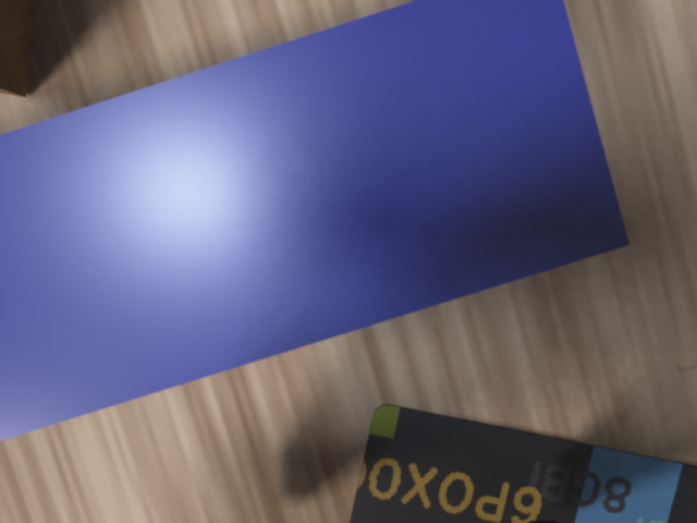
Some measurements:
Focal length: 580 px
What is the depth value of point (308,436)? Roughly 12.5cm from the viewpoint.
How far is the block located at (293,201) from me, looking through this camera? It's roughly 9.4cm from the lens.
Say whether point (124,411) is located less than 20cm from the camera that shot this. yes
What's the distance to point (562,469) from the camera position? About 12.5cm.
